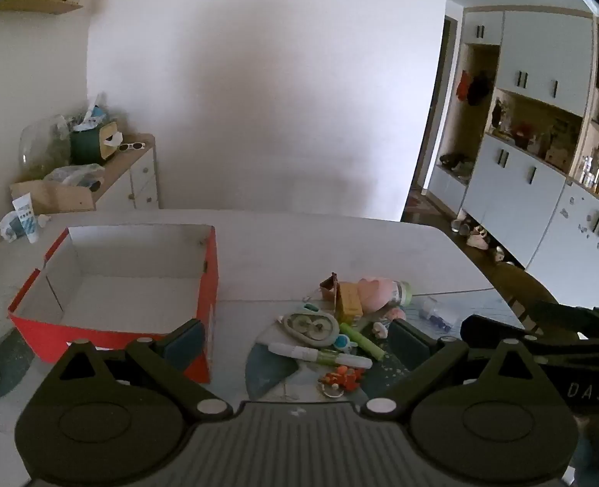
In this picture, how far from the camera is the green stick seen at [364, 341]?
0.395 metres

What's the camera depth reading for the spot at [443, 203]?
2.783 metres

Depth-wise, the yellow box seen at [348, 302] or the white marker seen at [319, 354]: which comes first?
The white marker

Measure the straight-line distance from the green stick seen at [364, 341] to the white table seen at [292, 246].
0.267 metres

Judging from the image, how far is the cluttered sideboard seen at [119, 165] from the empty red box seen at [119, 288]?
0.647 metres

How much distance separates the camera from the empty red box seen at [119, 288]?
0.425 metres

At what distance from the camera does the pink toy seen at [375, 292] appear?
0.433 metres

